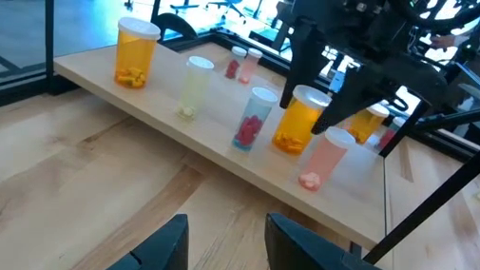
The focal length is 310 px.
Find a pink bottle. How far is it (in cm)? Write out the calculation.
Position in the image: (338, 141)
Edges: (303, 185), (345, 130)
Apparent span = sqrt((345 - 303)**2 + (185 - 130)**2) = 69 px
Actual span ~ 6.4 cm
Depth = focal length * actual span / apparent span = 310 * 6.4 / 69 = 28.8 cm
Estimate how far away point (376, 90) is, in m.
0.29
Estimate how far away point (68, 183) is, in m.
0.28
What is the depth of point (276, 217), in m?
0.10
